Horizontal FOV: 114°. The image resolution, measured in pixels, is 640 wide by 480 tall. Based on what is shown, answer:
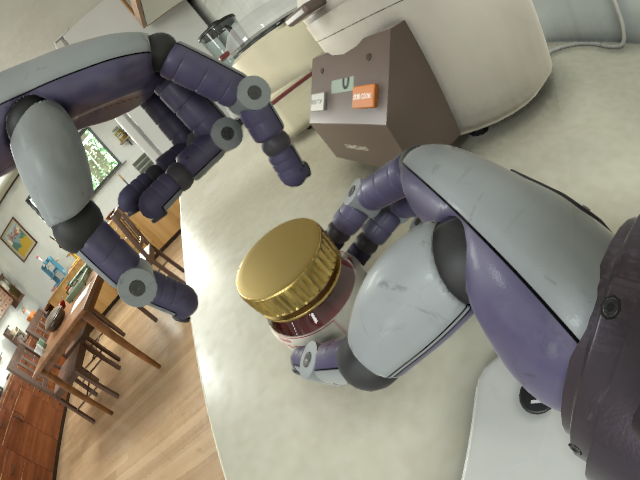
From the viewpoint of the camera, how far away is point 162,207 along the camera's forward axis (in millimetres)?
141

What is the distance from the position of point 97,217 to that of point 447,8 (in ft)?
0.88

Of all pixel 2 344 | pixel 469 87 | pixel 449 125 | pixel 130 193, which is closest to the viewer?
pixel 130 193

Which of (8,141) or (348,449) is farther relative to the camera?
(348,449)

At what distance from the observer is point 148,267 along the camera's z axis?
0.13 metres

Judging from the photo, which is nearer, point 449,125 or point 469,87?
point 469,87

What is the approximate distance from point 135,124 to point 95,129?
3201 millimetres

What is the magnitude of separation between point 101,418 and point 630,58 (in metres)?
3.35

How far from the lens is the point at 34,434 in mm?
1871

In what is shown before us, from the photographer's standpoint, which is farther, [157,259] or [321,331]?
[157,259]

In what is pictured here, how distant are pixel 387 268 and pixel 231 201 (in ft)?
1.76

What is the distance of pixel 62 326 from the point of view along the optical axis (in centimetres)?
175.9

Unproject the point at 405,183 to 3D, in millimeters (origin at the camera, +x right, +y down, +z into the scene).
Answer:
(31, -21, 114)

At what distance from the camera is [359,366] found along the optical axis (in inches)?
3.95

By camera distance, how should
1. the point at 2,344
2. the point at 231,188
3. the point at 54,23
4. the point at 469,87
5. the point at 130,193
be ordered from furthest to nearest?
the point at 2,344 → the point at 54,23 → the point at 231,188 → the point at 469,87 → the point at 130,193

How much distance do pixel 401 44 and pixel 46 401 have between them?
4232 mm

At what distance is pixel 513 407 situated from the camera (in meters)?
0.11

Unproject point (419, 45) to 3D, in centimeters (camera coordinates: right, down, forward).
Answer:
(8.1, -15.8, 22.1)

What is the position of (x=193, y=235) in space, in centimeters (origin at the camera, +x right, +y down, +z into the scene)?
(-24.4, -0.9, 58.8)

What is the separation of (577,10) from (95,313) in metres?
3.71

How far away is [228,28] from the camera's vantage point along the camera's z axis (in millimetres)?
778

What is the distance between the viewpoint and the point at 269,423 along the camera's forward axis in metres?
0.20

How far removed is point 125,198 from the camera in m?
0.14
